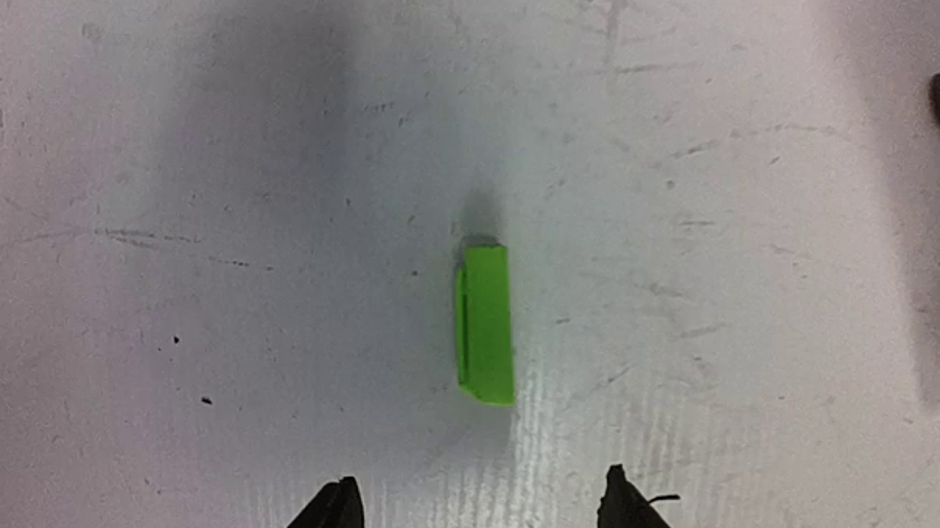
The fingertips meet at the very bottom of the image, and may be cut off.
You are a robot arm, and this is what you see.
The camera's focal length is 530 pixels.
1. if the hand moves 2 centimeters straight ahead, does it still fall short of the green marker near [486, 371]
yes
